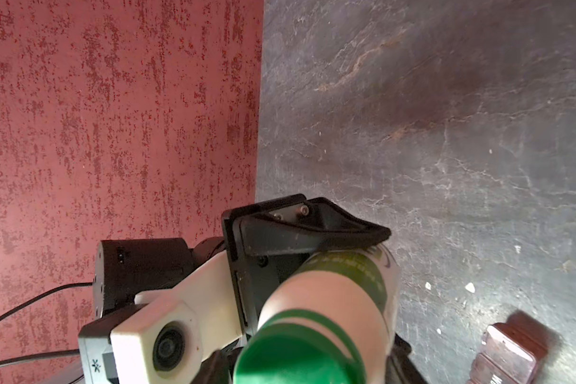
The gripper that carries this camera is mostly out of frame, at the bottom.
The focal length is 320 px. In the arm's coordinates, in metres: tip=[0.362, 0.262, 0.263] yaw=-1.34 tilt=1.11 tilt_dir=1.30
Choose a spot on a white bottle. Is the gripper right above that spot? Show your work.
White bottle: pixel (312, 363)
Going straight down, the gripper lands at: (298, 371)
Error right in the picture ≈ 0.010 m
Error up in the picture ≈ 0.008 m
Picture right, in the arm's axes = (cos(yaw), sin(yaw)) = (cos(-1.34), sin(-1.34)) = (0.229, -0.973)
Picture up, in the arm's axes = (-sin(yaw), cos(yaw)) = (0.973, 0.229)
Move = error right * picture right + error up * picture up = 0.010 * (0.229, -0.973) + 0.008 * (0.973, 0.229) = (0.010, -0.008) m
New position = tip + move = (0.362, 0.262) + (0.010, -0.008) = (0.372, 0.254) m
Distance to move = sqrt(0.010^2 + (-0.008)^2) = 0.013 m
Lined up (within 0.02 m)? 0.013 < 0.02, so yes
